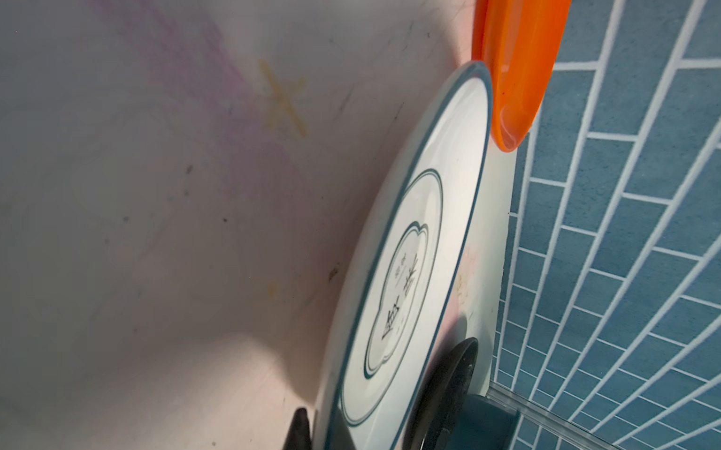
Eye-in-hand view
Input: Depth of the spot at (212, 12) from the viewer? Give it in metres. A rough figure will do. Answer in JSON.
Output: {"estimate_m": 0.06}
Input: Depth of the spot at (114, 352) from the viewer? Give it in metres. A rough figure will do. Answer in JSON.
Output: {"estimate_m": 0.06}
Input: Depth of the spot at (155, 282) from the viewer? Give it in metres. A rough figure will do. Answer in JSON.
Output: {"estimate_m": 0.07}
